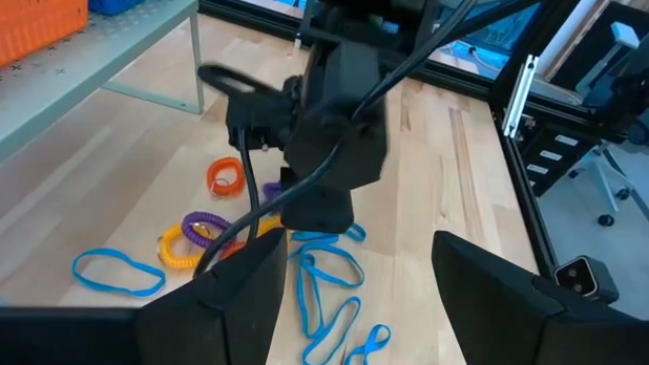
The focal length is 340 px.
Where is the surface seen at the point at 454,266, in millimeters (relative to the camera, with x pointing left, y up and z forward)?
(-35, -23, 91)

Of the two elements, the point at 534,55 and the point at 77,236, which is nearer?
the point at 77,236

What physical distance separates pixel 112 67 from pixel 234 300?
242 millimetres

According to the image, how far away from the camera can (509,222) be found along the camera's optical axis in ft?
1.399

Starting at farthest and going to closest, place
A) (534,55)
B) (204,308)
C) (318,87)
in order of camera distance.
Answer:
(534,55) > (318,87) > (204,308)

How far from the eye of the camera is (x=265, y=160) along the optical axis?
0.401 metres

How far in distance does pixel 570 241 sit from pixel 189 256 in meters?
1.667

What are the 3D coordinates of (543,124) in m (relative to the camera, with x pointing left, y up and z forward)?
(-0.405, 0.108, 0.623)

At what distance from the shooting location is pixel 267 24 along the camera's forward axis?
1.970 ft

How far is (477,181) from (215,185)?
1.124ft

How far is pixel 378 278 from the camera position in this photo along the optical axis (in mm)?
330

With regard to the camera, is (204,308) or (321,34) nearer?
(204,308)

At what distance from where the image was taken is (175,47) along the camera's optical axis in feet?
1.693

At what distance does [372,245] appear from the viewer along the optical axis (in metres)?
0.354

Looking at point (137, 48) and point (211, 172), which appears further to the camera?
point (211, 172)

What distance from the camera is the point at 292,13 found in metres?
0.646

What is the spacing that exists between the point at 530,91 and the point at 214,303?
0.721 metres

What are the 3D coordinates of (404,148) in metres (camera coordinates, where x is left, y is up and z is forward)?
(-0.113, 0.048, 0.478)

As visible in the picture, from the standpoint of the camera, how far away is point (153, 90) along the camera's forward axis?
438 millimetres

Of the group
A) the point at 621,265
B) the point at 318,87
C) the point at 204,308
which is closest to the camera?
the point at 204,308

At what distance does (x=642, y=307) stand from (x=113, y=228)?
5.890 feet

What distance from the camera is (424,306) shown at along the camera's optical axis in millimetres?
321

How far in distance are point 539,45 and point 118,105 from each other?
0.625 m
